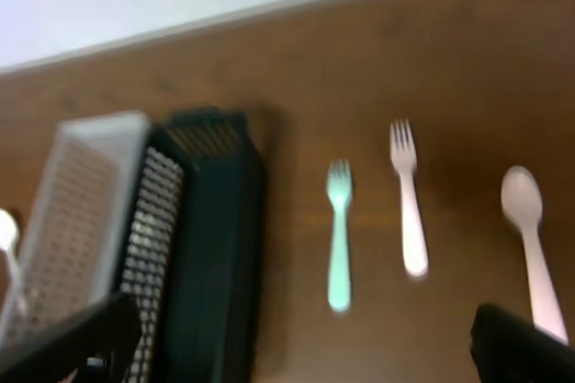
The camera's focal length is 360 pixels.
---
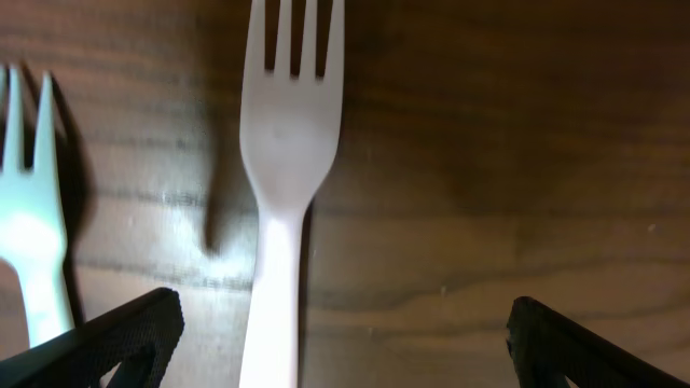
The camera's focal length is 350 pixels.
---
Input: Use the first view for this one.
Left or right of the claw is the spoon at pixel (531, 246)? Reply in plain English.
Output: With the gripper as reference, the spoon at pixel (531, 246) sits to the right.
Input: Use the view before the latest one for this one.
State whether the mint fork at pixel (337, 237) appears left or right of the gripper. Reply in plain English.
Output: In the photo, the mint fork at pixel (337, 237) is found to the right of the gripper.
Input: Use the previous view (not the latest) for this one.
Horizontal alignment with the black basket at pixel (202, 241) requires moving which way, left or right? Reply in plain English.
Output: Aligning the TCP with the black basket at pixel (202, 241) requires a shift to the left.
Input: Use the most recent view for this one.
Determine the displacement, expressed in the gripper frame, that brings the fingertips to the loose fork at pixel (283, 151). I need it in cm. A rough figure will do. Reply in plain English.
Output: Getting the fingertips onto the loose fork at pixel (283, 151) requires moving 2 cm to the left, 4 cm up and 2 cm forward.
